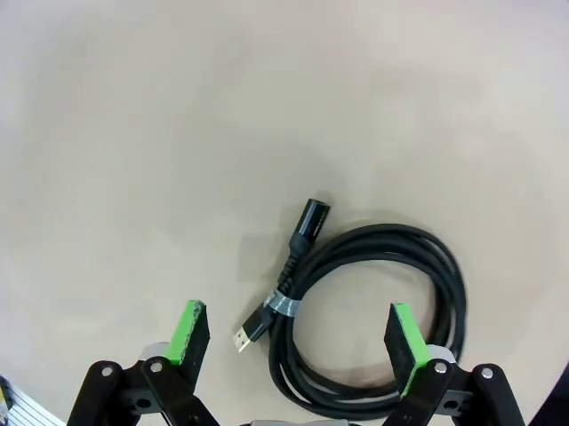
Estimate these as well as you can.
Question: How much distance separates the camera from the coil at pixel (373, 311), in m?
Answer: It's 0.196 m away.

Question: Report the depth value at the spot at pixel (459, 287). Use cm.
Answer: Around 18.1 cm.

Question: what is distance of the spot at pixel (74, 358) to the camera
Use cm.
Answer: 20.4 cm or so.

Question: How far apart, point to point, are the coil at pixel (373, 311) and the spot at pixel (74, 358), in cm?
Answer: 23.5 cm

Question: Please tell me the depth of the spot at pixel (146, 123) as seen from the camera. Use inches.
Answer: 7.3 in.

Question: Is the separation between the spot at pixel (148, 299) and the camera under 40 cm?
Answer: yes

